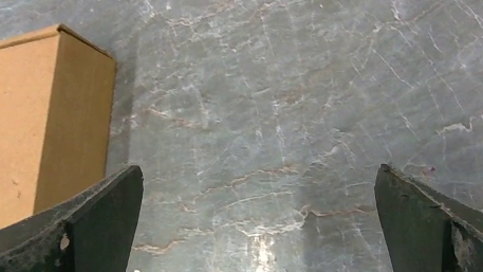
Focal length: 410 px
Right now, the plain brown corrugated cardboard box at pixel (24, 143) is 16 cm from the gripper tips.
